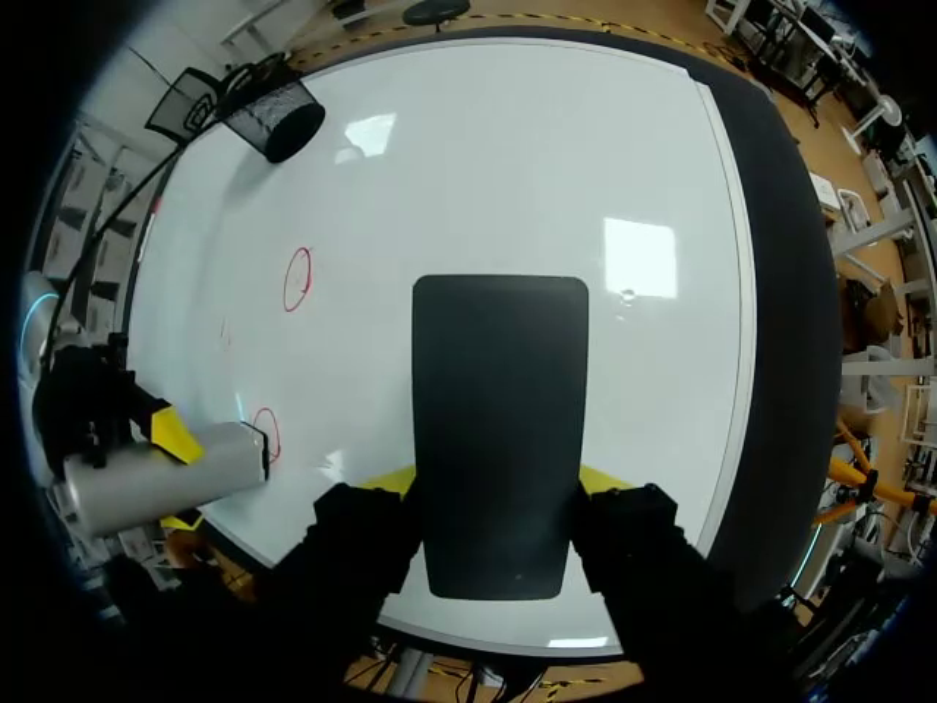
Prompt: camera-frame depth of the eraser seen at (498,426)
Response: 8.4 centimetres

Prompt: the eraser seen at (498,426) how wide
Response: 4.9 centimetres

